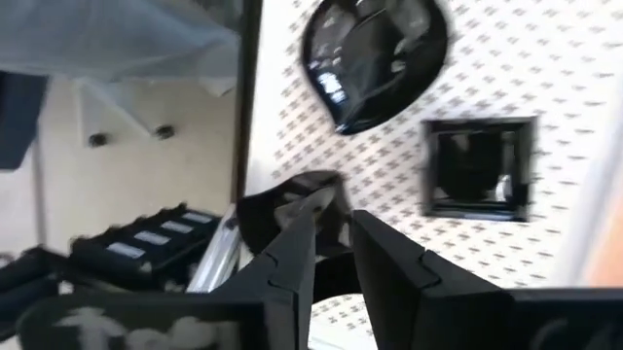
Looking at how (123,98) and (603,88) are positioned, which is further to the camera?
(123,98)

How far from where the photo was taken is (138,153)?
55.66 inches

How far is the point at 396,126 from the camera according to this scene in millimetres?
221

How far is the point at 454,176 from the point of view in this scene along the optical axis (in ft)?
0.674

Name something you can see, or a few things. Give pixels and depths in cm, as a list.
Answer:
- rounded plate [375,58]: 18.7 cm

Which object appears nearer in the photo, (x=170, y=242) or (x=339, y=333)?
(x=339, y=333)

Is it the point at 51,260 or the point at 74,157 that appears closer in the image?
the point at 51,260

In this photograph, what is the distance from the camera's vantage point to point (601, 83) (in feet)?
0.590

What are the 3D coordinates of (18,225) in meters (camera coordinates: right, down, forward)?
(-1.687, 0.305, 1.817)

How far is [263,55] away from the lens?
239mm

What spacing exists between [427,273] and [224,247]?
0.217m

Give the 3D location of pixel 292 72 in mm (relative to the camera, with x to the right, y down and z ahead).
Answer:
(-13, -76, 239)

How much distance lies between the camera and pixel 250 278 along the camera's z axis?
0.062m

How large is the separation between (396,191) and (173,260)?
27.0 centimetres

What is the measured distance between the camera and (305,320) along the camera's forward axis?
8.0cm

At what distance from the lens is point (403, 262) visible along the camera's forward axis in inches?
2.75

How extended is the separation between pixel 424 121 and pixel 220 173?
115.5 centimetres

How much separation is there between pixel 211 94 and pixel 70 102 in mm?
826
